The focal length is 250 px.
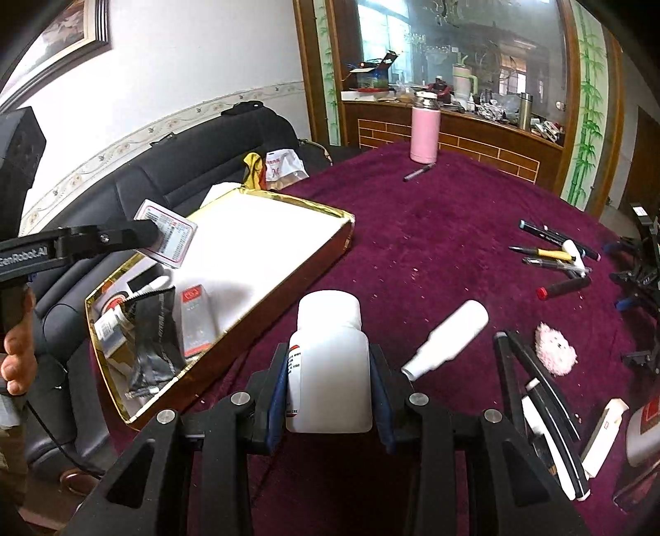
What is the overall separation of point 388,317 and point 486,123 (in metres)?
1.096

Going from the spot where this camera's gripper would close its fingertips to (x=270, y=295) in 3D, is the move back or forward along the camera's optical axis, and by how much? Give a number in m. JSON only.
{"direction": "forward", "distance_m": 0.092}

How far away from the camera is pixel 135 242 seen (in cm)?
12.4

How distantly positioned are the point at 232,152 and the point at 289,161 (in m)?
0.304

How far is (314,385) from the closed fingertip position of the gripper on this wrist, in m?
0.042

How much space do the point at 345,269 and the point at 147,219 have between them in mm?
219

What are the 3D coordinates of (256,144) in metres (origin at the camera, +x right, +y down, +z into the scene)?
(-0.374, -0.751, 1.168)

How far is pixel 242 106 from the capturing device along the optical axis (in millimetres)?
1118

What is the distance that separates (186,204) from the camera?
970 mm

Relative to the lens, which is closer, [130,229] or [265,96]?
[130,229]

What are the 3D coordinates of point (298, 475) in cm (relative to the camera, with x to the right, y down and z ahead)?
(-2.1, 14.3, 14.9)

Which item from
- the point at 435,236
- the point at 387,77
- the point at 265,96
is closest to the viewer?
the point at 435,236

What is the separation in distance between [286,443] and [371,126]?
144.9cm

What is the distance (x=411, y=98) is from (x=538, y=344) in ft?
4.275

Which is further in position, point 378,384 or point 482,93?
point 482,93

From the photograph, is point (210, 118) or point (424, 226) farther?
point (210, 118)

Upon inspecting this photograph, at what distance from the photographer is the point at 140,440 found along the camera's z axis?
0.049 metres

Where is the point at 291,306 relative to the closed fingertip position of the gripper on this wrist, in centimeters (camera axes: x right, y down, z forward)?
(-3.8, -1.3, 13.6)

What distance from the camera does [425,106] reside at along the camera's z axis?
0.434 metres

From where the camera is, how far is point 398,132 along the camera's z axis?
108.9cm

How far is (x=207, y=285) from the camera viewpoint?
287 mm

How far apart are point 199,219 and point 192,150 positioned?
91.6 centimetres

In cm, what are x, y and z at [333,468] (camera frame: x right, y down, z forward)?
(0.5, 13.7, 15.2)

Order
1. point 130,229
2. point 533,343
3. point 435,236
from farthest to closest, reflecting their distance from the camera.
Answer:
point 435,236, point 533,343, point 130,229

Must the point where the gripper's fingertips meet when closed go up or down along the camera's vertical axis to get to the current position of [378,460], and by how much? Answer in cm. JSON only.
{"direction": "down", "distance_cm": 9.5}

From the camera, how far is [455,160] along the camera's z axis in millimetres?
542

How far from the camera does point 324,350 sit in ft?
0.309
